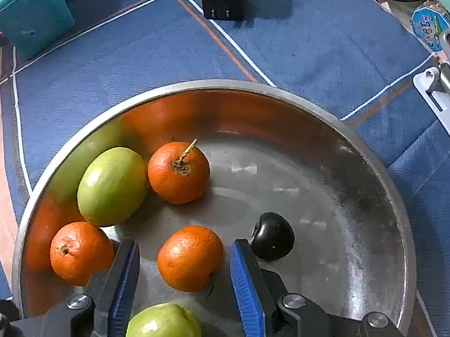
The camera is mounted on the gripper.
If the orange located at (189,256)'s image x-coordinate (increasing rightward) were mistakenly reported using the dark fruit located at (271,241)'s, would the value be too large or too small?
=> too large
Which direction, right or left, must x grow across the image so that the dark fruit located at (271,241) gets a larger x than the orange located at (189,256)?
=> right
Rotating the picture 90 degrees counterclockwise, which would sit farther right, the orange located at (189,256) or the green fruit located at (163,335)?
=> the green fruit
